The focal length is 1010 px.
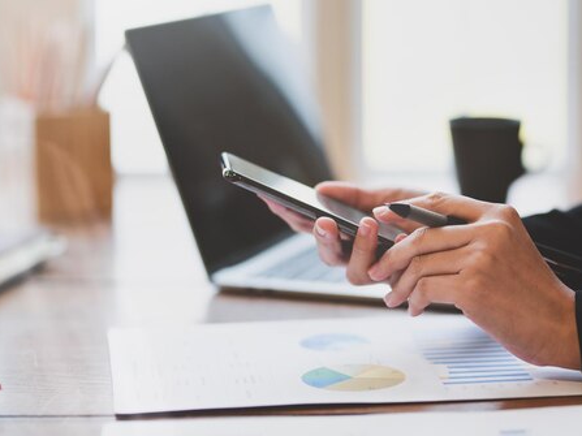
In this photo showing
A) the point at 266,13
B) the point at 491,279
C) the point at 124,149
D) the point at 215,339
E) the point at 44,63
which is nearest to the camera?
the point at 491,279

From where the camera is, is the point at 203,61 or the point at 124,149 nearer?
the point at 203,61

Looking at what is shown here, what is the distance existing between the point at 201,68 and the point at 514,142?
0.34 metres

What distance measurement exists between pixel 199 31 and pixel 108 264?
0.29 metres

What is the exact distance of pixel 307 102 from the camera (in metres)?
1.34

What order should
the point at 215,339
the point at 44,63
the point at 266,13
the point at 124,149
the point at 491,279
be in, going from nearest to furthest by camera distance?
the point at 491,279, the point at 215,339, the point at 266,13, the point at 44,63, the point at 124,149

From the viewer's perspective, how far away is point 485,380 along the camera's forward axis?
26.9 inches

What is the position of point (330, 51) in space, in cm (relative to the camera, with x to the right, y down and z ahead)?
(10, -43, 260)

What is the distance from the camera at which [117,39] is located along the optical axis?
254 cm

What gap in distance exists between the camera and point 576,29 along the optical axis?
258 cm

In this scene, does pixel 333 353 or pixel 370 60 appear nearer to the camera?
pixel 333 353

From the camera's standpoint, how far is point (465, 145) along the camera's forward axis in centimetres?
107

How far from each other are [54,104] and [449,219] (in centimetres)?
105

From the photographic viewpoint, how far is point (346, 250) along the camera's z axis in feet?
2.84

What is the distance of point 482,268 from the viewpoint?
0.68m

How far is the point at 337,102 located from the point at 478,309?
1963mm

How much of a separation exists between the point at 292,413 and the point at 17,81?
138 centimetres

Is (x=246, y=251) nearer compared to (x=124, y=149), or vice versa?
(x=246, y=251)

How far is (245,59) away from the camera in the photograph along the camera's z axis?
120 centimetres

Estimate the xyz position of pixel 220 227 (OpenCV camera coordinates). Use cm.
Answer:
(-7, 1, 102)

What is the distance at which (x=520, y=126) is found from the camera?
1058mm

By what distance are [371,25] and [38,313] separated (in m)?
1.85

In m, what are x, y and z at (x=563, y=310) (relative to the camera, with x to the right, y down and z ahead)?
(0.18, 0.06, 0.68)
